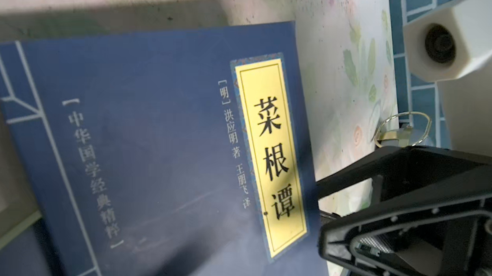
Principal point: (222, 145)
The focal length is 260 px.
Operator: Identify the yellow label and give its position relative to the camera as x, y, z in centimeters, using the axes x right, y down, z forward.
Robot: (2.2, -4.1, 12.5)
Operator: Using a camera-centered coordinate system with x right, y down, z forward, where is the navy book, in centimeters?
Robot: (-2.0, -1.6, 9.8)
